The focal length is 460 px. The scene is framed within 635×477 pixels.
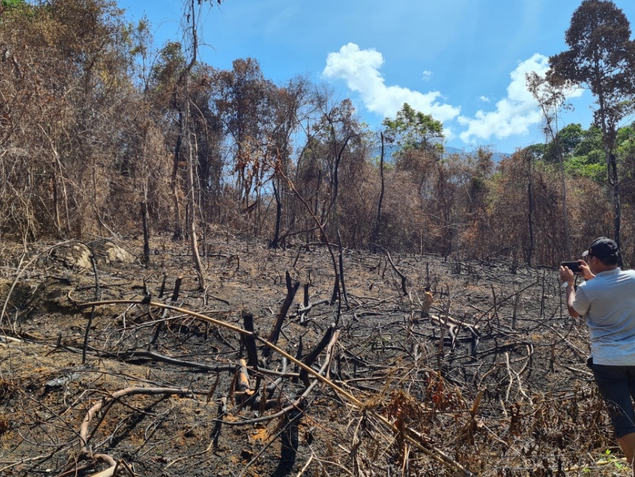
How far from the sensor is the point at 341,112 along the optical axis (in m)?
18.7

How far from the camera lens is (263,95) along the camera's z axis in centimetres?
1973

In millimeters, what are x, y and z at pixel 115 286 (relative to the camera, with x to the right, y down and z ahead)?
(-2291, 533, 5294)

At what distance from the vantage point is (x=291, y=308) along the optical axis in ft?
19.6

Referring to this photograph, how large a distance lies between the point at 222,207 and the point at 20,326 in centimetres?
1150

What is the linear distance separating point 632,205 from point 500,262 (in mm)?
4759

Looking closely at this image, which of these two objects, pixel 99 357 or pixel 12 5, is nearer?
pixel 99 357

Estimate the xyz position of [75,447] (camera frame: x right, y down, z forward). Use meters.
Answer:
(-1.37, 1.18, 2.70)

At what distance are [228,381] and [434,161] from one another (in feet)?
62.5

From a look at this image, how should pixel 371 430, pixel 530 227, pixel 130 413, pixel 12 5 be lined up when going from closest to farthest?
pixel 371 430 < pixel 130 413 < pixel 12 5 < pixel 530 227

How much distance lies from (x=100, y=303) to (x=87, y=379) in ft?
6.85

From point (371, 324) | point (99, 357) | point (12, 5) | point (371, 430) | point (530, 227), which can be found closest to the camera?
point (371, 430)

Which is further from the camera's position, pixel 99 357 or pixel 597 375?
pixel 99 357

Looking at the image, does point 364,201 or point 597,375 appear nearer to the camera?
point 597,375

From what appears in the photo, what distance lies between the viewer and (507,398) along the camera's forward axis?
3778 millimetres

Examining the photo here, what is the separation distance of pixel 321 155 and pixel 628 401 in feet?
56.2

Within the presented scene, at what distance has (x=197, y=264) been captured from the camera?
647 centimetres

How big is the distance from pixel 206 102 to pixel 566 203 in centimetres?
1478

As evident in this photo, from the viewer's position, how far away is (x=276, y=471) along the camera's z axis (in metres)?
2.76

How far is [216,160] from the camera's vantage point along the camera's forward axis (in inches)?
769

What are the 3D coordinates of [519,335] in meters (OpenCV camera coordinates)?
(2.34, 1.12, 5.30)

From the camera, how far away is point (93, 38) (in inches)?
446

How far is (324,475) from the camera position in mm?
2587
